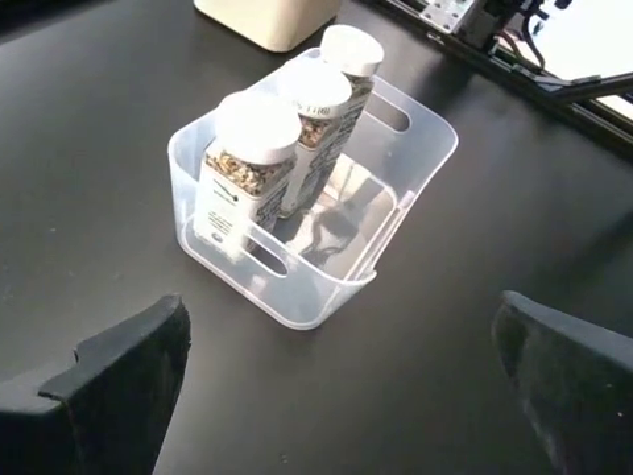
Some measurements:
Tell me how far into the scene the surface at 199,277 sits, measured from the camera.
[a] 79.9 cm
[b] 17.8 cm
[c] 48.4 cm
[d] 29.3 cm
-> [d] 29.3 cm
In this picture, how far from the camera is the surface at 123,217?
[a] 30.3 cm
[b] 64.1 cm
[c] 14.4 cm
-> [a] 30.3 cm
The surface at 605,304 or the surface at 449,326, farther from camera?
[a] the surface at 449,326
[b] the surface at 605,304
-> [b] the surface at 605,304
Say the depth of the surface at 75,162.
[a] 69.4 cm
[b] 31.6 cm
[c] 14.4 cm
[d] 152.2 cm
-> [b] 31.6 cm
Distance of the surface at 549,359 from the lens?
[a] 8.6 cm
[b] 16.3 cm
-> [a] 8.6 cm
